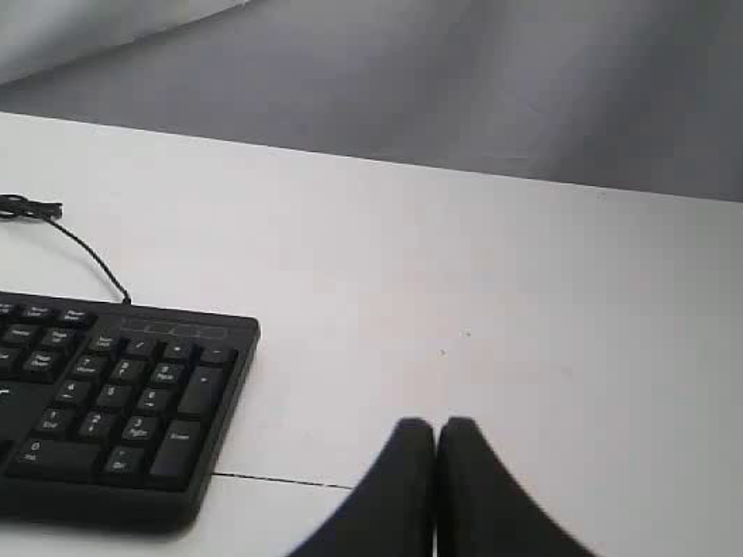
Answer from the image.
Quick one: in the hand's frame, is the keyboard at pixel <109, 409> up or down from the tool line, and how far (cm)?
down: 8.4
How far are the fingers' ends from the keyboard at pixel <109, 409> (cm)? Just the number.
25.4
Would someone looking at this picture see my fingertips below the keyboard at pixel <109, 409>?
yes
